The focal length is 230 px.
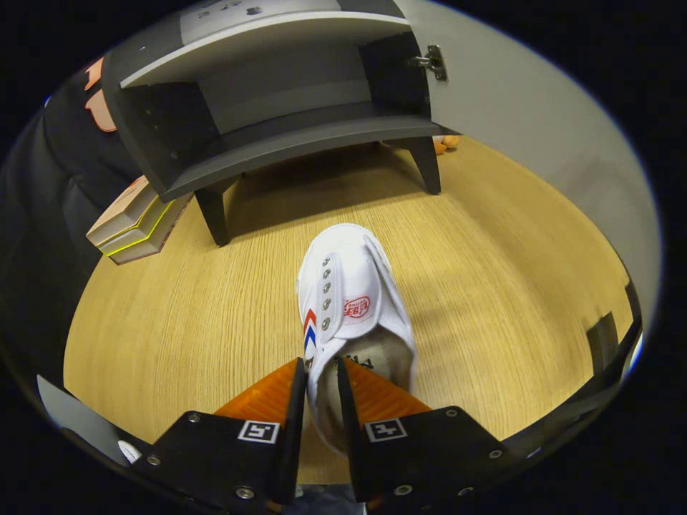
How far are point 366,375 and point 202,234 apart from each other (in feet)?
1.132

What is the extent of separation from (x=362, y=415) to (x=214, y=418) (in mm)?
59

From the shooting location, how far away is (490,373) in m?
0.157

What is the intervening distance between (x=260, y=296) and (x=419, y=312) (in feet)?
0.540

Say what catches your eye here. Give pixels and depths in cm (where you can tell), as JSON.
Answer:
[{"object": "white shoe", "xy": [351, 300]}, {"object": "wooden floor", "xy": [179, 322], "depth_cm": 22.4}, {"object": "shoe cabinet", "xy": [279, 108], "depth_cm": 41.0}, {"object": "hinge", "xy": [434, 62]}]

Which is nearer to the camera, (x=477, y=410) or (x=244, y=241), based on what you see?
(x=477, y=410)

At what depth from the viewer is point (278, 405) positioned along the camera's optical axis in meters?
0.082

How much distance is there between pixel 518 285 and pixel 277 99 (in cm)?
58.0

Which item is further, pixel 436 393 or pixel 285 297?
pixel 285 297

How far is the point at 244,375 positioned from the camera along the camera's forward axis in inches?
7.07

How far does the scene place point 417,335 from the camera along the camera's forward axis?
0.194m

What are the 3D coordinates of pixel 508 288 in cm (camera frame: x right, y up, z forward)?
(18.3, -3.6, 21.0)

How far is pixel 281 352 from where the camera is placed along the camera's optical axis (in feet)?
0.638

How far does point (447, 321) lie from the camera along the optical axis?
0.199 meters

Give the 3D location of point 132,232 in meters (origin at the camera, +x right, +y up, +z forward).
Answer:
(-0.358, 0.057, 0.280)

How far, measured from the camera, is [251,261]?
0.275 metres

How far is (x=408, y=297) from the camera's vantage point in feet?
0.722
